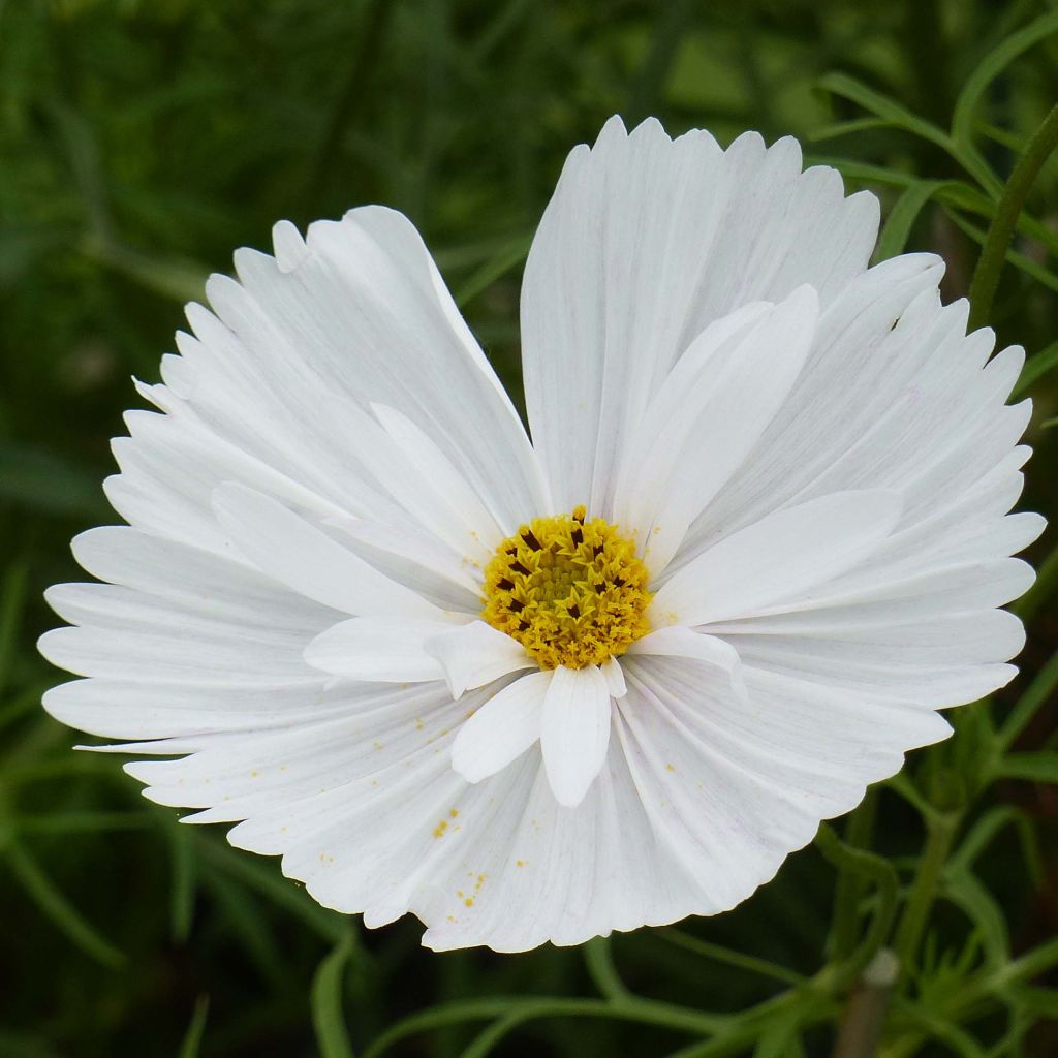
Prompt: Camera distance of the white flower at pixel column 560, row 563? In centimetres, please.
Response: I'd estimate 16.7 centimetres.

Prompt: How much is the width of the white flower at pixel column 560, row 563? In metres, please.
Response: Around 0.070 metres, I'd say.

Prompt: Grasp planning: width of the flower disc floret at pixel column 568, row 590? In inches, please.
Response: Maybe 0.5 inches.

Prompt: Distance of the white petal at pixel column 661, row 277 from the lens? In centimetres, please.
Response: Roughly 15.9 centimetres from the viewpoint.

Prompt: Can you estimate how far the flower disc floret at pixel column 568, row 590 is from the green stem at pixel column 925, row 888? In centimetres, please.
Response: Just about 3.9 centimetres.

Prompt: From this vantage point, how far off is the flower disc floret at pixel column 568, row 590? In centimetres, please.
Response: Its depth is about 16.4 centimetres.

